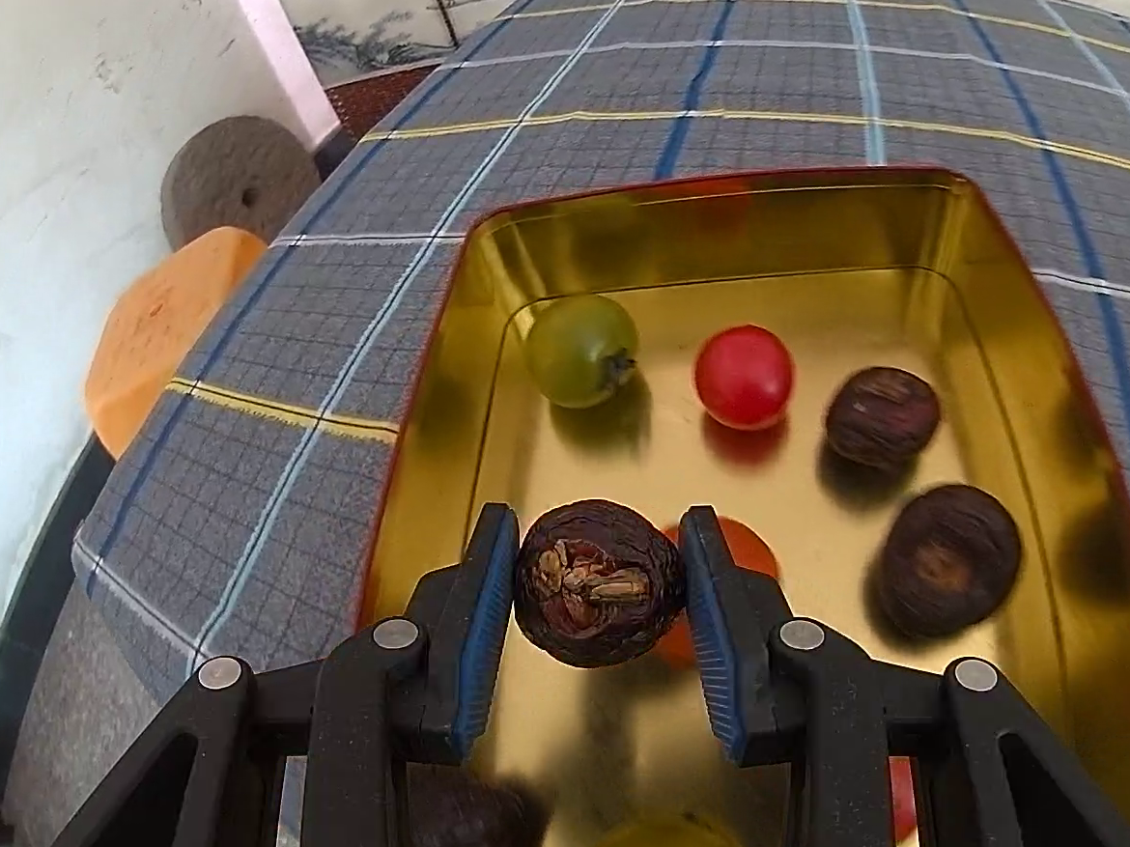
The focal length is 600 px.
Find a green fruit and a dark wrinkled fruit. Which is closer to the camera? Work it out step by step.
Green fruit: pixel (580, 351), depth ≈ 17.8 cm
Dark wrinkled fruit: pixel (598, 582), depth ≈ 9.5 cm
Comparison: 9.5 < 17.8
Closer: dark wrinkled fruit
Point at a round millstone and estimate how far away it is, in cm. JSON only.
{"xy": [231, 191], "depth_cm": 122.7}
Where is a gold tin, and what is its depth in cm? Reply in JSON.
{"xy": [1066, 428], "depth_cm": 11.8}
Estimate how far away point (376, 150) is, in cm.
36.4
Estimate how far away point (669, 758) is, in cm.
12.7
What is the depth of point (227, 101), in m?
1.235
